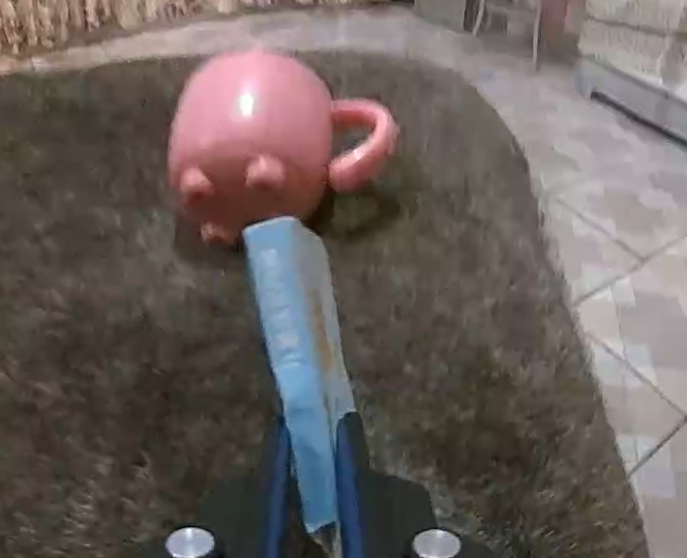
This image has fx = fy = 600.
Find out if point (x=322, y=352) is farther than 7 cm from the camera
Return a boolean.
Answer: True
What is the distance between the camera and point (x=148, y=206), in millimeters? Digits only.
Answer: 287
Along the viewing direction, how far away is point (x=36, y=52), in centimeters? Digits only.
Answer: 208.7
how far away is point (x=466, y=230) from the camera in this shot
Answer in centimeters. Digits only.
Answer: 27.5
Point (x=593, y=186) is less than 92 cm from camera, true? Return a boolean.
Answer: False
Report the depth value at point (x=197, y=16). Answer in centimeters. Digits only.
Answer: 244.3
